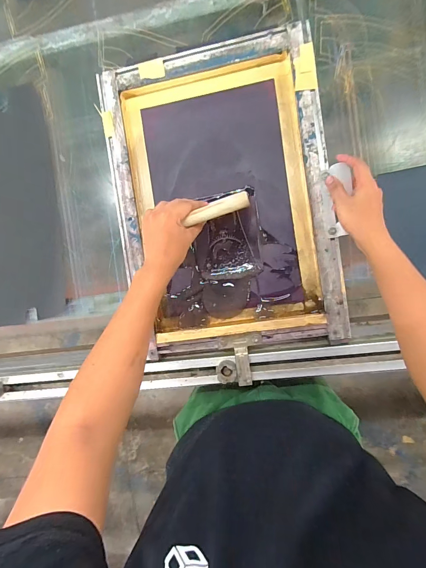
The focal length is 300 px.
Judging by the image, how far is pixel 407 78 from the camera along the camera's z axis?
51.1 centimetres

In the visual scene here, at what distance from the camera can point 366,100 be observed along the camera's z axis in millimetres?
529

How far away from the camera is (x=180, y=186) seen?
597mm

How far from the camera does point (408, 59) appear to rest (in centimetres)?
50.8

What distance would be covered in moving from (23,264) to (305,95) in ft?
2.185

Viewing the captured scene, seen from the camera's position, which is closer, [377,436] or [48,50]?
[48,50]

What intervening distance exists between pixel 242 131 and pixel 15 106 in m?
0.475

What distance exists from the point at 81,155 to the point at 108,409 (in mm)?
510

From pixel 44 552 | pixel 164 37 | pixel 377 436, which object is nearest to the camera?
pixel 44 552

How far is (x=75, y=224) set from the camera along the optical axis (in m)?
0.627

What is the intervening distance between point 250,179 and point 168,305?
29.4 cm

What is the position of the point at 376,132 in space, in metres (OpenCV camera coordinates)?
(0.287, -0.266, 0.530)

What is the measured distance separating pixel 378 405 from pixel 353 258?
3.265 ft

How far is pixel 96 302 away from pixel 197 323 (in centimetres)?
21.9

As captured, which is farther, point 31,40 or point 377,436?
point 377,436

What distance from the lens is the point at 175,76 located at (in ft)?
1.807

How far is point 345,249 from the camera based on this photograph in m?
0.551

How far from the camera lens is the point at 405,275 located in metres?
0.372

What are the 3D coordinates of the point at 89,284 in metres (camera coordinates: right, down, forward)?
(-0.259, 0.002, 0.632)

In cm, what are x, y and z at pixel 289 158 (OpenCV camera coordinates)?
(14.1, -23.1, 55.7)

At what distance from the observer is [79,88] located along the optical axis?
1.972ft

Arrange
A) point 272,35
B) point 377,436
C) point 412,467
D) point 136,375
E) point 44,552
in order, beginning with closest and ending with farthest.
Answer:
point 44,552 < point 136,375 < point 272,35 < point 412,467 < point 377,436

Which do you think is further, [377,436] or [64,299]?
[377,436]
